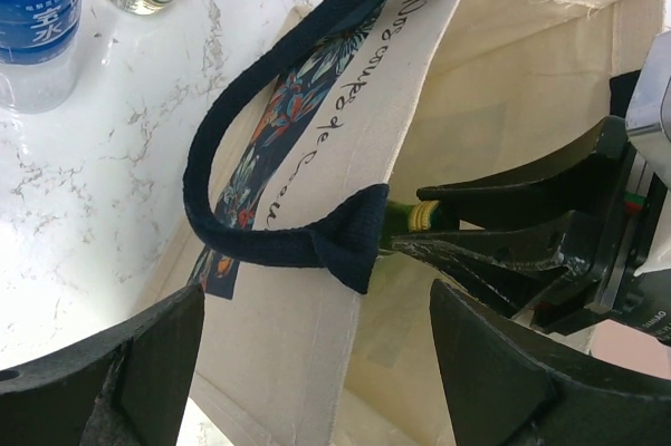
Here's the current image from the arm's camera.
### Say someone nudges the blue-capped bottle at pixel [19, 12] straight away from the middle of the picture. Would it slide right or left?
left

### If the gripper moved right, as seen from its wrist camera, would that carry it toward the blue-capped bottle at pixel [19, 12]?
no

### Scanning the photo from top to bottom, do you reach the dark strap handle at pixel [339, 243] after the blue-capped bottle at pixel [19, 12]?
yes

